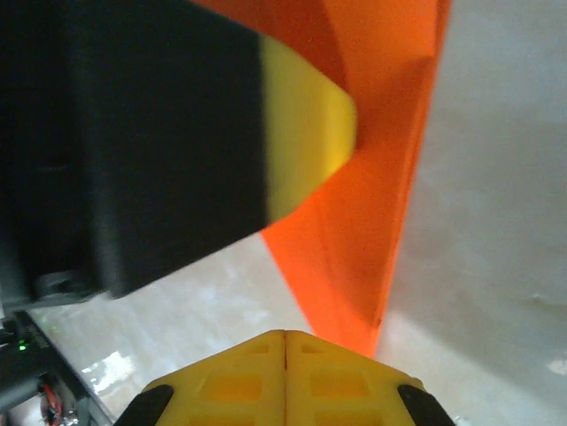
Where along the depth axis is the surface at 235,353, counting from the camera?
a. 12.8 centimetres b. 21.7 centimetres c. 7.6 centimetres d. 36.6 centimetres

c

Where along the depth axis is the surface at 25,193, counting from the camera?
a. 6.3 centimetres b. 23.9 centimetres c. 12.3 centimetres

a

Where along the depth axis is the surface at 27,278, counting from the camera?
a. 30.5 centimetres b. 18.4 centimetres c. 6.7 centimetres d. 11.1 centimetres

c

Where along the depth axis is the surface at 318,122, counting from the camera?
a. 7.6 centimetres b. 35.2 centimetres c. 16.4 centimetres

a

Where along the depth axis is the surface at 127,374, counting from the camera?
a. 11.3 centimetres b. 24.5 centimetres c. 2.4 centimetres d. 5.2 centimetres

b

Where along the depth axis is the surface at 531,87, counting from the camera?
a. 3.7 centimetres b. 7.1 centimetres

b

